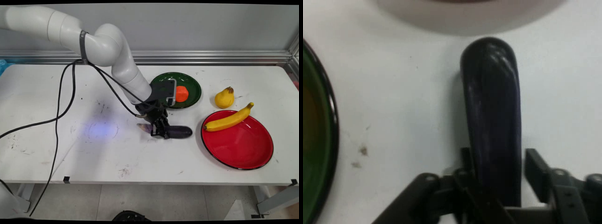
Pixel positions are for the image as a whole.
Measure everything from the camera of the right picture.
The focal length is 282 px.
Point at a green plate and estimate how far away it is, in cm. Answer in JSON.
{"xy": [317, 140], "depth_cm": 21.4}
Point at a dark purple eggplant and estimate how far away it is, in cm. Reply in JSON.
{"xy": [492, 117], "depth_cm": 18.1}
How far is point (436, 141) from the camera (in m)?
0.224
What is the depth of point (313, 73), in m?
0.213
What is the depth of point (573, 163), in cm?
21.9
